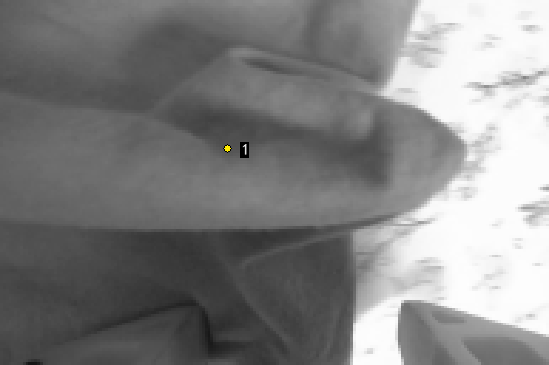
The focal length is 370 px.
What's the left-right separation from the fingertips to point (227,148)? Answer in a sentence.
The sideways correction needed to align the end effector with point (227,148) is 16 mm to the left.
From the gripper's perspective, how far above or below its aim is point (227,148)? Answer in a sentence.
Looking through the wrist camera, the vertical separation between the gripper's forward line and point (227,148) is 45 mm up.
